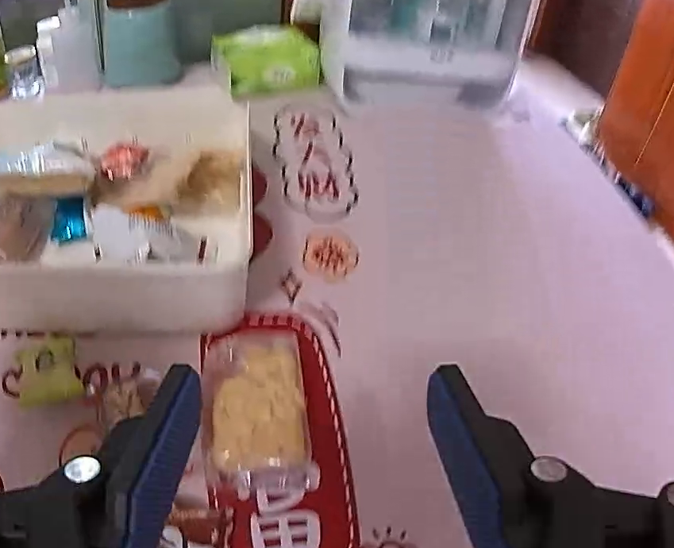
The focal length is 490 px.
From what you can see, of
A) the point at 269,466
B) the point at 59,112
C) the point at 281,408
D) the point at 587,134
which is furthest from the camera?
the point at 587,134

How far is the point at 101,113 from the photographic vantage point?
1.461ft

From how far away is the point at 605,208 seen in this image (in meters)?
0.545

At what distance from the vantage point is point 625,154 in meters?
1.903

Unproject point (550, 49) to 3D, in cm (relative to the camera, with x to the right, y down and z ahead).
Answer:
(151.9, -154.2, 290.3)

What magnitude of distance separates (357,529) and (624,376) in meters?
0.275

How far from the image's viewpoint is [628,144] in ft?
6.150

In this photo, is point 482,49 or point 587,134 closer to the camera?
point 482,49

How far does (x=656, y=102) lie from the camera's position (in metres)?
1.658

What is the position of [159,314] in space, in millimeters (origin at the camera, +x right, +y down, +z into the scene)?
(-128, 30, 335)

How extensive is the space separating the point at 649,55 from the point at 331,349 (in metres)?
2.102

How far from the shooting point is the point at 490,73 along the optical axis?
0.567m

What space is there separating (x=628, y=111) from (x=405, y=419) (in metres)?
2.134

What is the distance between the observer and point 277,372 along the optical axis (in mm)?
320

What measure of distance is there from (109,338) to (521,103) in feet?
2.219

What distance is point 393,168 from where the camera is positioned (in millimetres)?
540

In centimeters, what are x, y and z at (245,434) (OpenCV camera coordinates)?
(-5.6, 10.0, 28.8)

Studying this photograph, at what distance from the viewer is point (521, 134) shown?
2.090 feet

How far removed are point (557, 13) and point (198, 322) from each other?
3356 mm

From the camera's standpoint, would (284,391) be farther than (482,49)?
No

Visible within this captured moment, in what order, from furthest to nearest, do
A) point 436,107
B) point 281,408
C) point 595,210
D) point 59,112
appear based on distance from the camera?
point 436,107, point 595,210, point 59,112, point 281,408

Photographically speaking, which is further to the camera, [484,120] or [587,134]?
[587,134]

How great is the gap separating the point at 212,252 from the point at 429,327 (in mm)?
199
